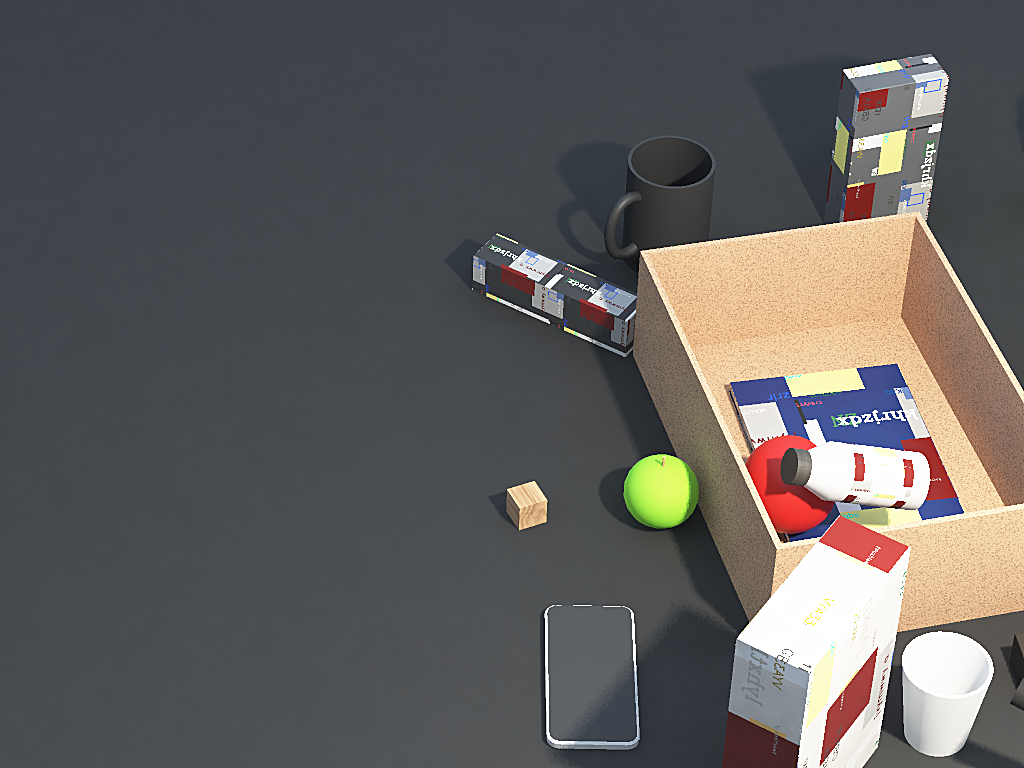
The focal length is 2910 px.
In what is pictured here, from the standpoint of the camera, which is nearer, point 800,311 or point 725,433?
point 725,433

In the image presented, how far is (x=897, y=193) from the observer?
2727 millimetres

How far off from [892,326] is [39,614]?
82.5 centimetres

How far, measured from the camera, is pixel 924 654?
227.1cm

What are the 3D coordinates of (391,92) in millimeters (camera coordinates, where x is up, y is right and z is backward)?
(292, -121, -2916)

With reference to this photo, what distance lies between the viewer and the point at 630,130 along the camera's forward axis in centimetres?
287.9

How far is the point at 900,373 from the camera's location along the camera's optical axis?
8.507ft

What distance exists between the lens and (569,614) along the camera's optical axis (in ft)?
7.764

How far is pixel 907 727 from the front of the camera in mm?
2273

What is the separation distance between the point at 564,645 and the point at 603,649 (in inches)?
1.24

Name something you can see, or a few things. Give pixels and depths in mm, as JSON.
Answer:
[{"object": "mug", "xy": [663, 198], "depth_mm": 2642}, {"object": "cup", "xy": [943, 690], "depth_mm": 2294}]

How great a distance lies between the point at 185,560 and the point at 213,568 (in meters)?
0.025

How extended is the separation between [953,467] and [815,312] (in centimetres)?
21.2

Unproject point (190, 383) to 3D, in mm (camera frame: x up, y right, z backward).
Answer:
(0, -285, -2578)

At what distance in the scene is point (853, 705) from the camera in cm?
216.8

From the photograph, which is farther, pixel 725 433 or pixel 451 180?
pixel 451 180

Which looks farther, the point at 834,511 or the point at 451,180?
the point at 451,180

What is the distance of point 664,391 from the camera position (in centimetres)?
253.4
